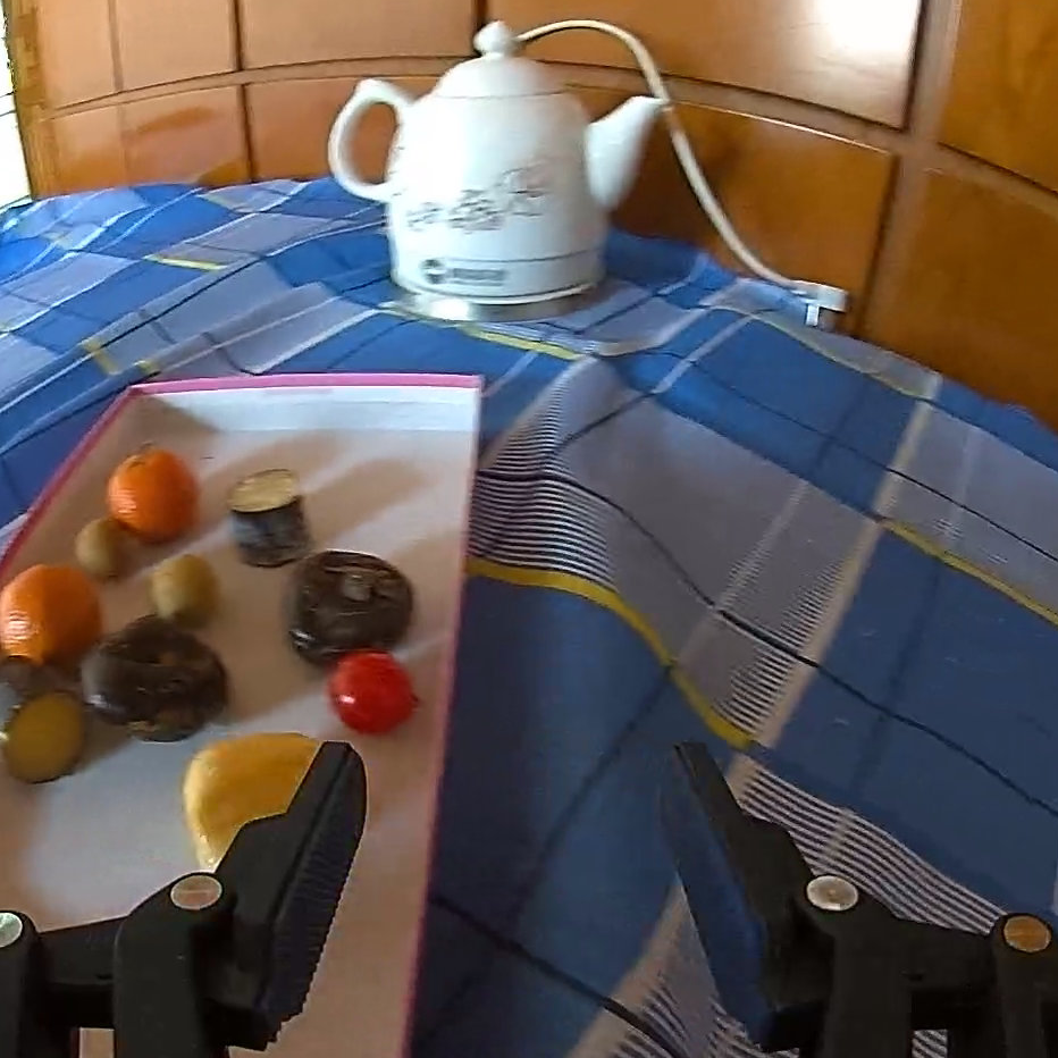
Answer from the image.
Reply with right or left: which side of the blue checked cloth @ (x=958, y=651) is the small red fruit @ (x=371, y=691) on in the image?
Answer:
Left.
Robot gripper fingers open to 3.8 centimetres: is the small red fruit @ (x=371, y=691) too wide to fit between them?
Answer:
No.
